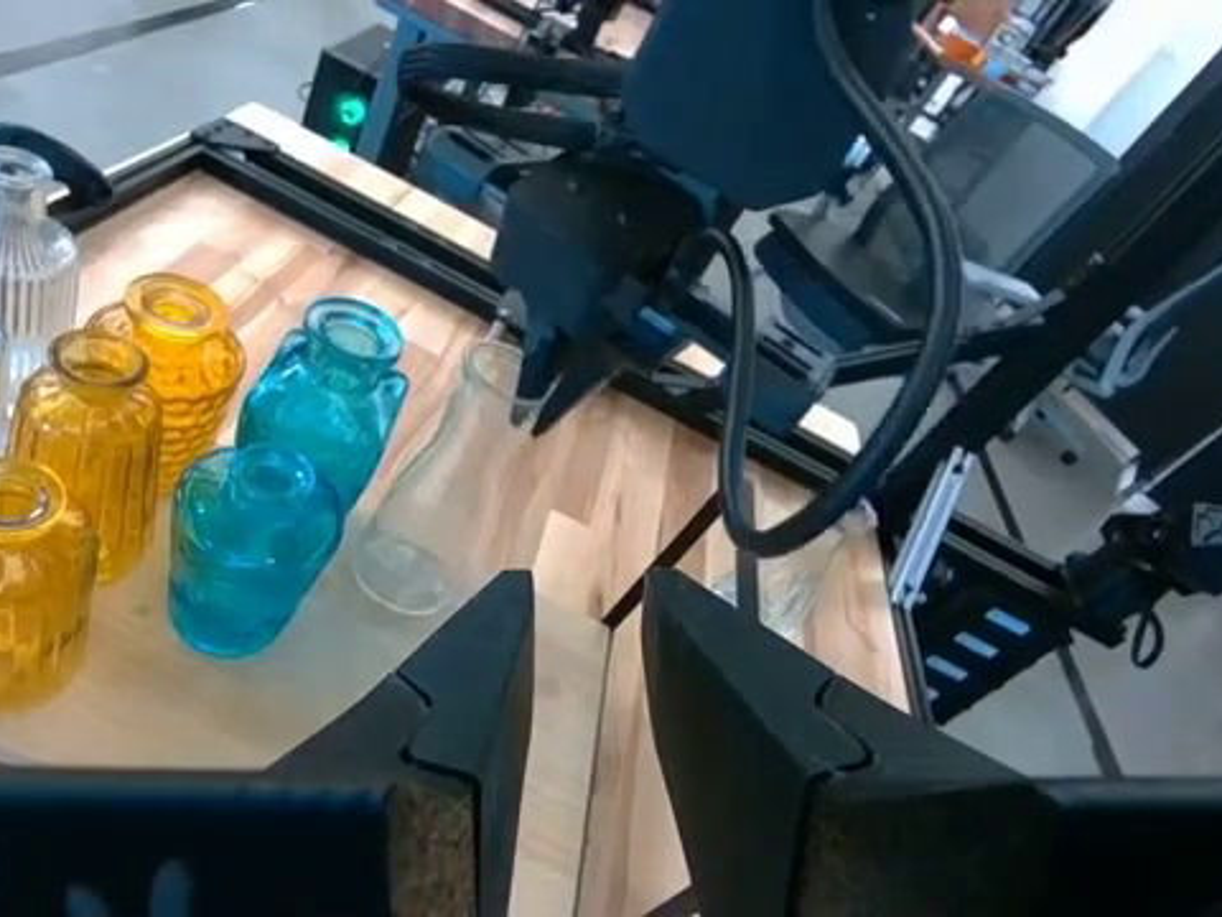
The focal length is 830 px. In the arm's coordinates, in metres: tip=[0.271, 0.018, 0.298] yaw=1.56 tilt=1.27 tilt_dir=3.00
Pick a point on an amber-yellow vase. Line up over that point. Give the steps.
Amber-yellow vase: pixel (1, 533)
Where the gripper would land: below the image
Gap right in the image: about -0.128 m
Gap up in the image: about 0.123 m
Image right, in the arm's axes = (cos(yaw), sin(yaw)) = (cos(1.56), sin(1.56)) = (0.011, 1.000)
Image up, in the arm's axes = (-sin(yaw), cos(yaw)) = (-1.000, 0.011)
Move = gap right * image right + gap up * image up = -0.128 * (0.011, 1.000) + 0.123 * (-1.000, 0.011) = (-0.124, -0.127) m
New position = tip + move = (0.271, 0.018) + (-0.124, -0.127) = (0.147, -0.109) m
Length of the move = sqrt((-0.124)^2 + (-0.127)^2) = 0.177 m
Lined up before the move (within 0.02 m)? 0.177 >= 0.02, so no
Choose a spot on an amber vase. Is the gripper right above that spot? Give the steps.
Amber vase: pixel (87, 429)
Where the gripper would land: below the image
Gap right in the image: about -0.125 m
Gap up in the image: about 0.181 m
Image right, in the arm's axes = (cos(yaw), sin(yaw)) = (cos(1.56), sin(1.56)) = (0.011, 1.000)
Image up, in the arm's axes = (-sin(yaw), cos(yaw)) = (-1.000, 0.011)
Move = gap right * image right + gap up * image up = -0.125 * (0.011, 1.000) + 0.181 * (-1.000, 0.011) = (-0.182, -0.123) m
New position = tip + move = (0.271, 0.018) + (-0.182, -0.123) = (0.089, -0.105) m
Length of the move = sqrt((-0.182)^2 + (-0.123)^2) = 0.220 m
Lined up (within 0.02 m)? 0.220 >= 0.02, so no
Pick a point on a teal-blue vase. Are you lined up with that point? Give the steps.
Teal-blue vase: pixel (324, 403)
Where the gripper would land: below the image
Gap right in the image: about -0.044 m
Gap up in the image: about 0.232 m
Image right, in the arm's axes = (cos(yaw), sin(yaw)) = (cos(1.56), sin(1.56)) = (0.011, 1.000)
Image up, in the arm's axes = (-sin(yaw), cos(yaw)) = (-1.000, 0.011)
Move = gap right * image right + gap up * image up = -0.044 * (0.011, 1.000) + 0.232 * (-1.000, 0.011) = (-0.232, -0.041) m
New position = tip + move = (0.271, 0.018) + (-0.232, -0.041) = (0.039, -0.023) m
Length of the move = sqrt((-0.232)^2 + (-0.041)^2) = 0.236 m
Lined up (within 0.02 m)? 0.236 >= 0.02, so no
